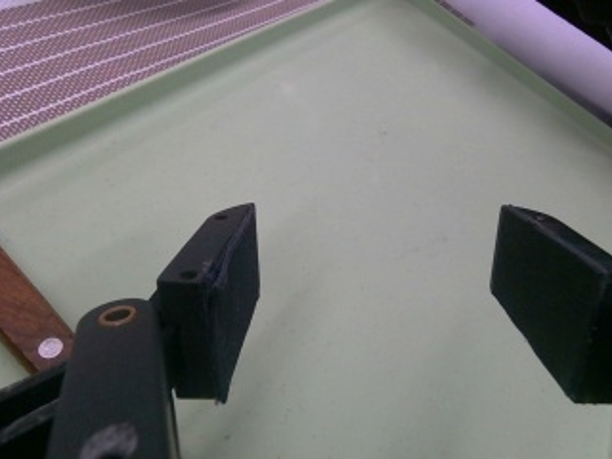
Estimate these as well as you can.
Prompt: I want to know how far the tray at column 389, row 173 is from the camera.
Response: approx. 22.2 centimeters

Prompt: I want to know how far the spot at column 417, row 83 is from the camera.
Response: approx. 28.1 centimeters

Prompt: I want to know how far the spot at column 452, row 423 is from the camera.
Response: approx. 15.6 centimeters

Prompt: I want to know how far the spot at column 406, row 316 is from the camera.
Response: approx. 17.7 centimeters

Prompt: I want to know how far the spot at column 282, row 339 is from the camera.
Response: approx. 15.5 centimeters

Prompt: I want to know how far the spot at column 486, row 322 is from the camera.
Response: approx. 18.8 centimeters

